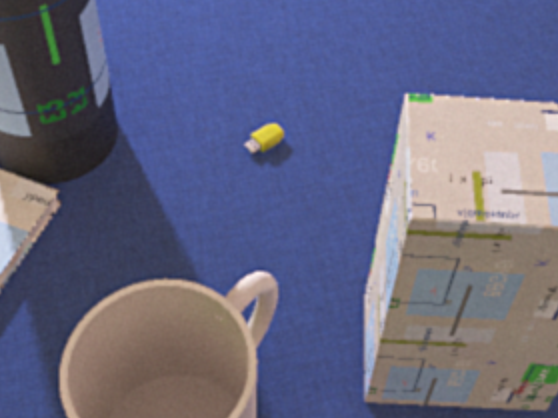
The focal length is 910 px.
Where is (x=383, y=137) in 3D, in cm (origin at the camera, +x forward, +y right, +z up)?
(57.6, 6.7, 4.6)

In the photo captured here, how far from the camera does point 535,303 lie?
382 millimetres

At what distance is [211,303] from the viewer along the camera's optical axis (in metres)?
0.406

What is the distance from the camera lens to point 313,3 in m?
0.642

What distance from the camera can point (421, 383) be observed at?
1.495ft

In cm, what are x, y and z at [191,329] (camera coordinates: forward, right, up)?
(43.7, -4.0, -5.5)

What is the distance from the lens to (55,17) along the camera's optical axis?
0.448 meters

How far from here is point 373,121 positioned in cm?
58.3

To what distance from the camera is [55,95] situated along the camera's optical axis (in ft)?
1.603

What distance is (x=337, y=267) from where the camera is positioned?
0.523m
